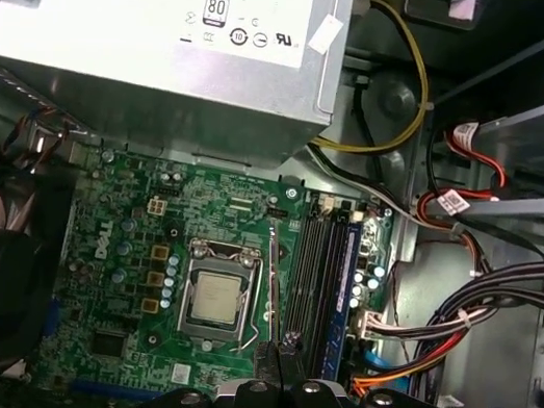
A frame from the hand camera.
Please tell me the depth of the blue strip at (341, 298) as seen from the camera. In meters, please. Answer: 0.278 m
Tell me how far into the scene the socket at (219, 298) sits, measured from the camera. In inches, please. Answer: 11.1 in
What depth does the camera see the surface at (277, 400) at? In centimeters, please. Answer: 10.8 cm
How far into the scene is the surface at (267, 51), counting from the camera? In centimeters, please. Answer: 15.4 cm
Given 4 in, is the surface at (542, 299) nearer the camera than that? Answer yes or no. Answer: No
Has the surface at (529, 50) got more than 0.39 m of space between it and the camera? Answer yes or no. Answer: No
